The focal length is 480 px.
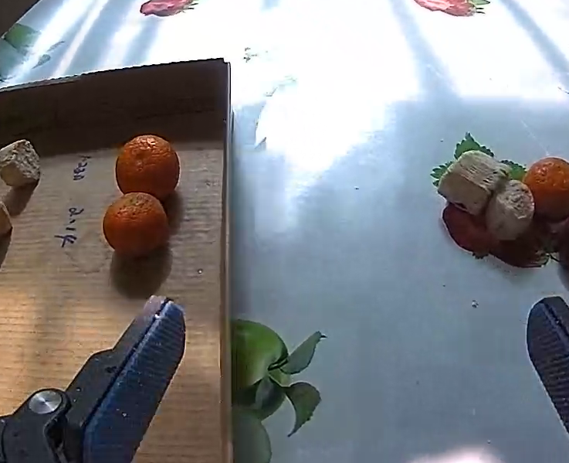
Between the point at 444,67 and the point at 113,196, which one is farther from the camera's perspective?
the point at 444,67

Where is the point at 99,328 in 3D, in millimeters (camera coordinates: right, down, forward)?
(-87, 47, 208)

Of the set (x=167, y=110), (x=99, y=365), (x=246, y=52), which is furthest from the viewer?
(x=246, y=52)

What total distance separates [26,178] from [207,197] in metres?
0.119

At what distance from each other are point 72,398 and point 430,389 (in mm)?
145

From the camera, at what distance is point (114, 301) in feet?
0.711

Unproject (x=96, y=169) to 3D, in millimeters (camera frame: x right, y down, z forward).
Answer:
(-116, -34, 273)

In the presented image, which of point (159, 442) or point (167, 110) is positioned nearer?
point (159, 442)

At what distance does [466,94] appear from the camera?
0.956 ft

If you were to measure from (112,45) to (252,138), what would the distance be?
0.640 feet

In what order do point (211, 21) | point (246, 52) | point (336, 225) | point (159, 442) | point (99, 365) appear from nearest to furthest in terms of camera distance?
point (99, 365) < point (159, 442) < point (336, 225) < point (246, 52) < point (211, 21)

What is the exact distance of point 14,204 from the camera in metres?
0.261

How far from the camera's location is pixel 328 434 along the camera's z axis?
0.577ft

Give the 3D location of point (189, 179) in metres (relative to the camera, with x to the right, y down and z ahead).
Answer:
(-0.054, -0.028, 0.263)

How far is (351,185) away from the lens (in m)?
0.254

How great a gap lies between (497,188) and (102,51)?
0.338m

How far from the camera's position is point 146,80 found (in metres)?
0.281

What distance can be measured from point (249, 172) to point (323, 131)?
5.3 cm

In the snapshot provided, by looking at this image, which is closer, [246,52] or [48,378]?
[48,378]

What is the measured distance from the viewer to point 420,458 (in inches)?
6.48

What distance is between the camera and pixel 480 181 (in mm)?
213

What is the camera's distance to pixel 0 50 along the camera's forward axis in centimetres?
35.5

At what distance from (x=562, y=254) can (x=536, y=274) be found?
0.056ft
